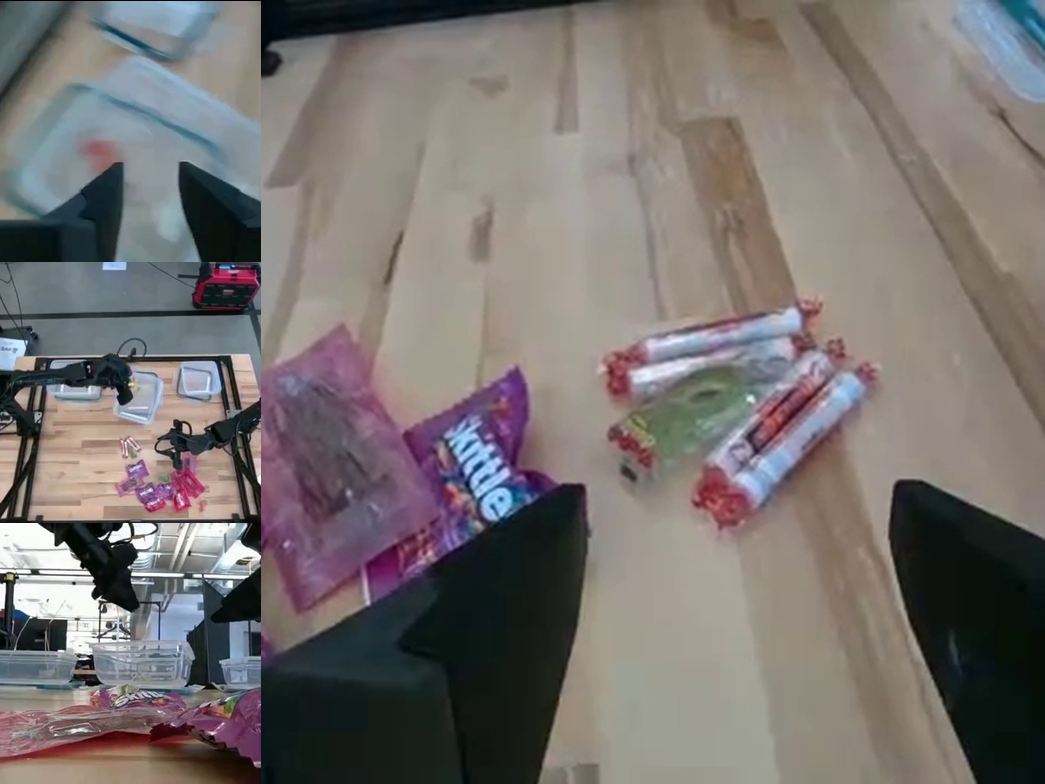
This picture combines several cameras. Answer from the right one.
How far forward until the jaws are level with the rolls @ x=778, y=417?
132 millimeters
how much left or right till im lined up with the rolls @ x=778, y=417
24 millimeters to the right
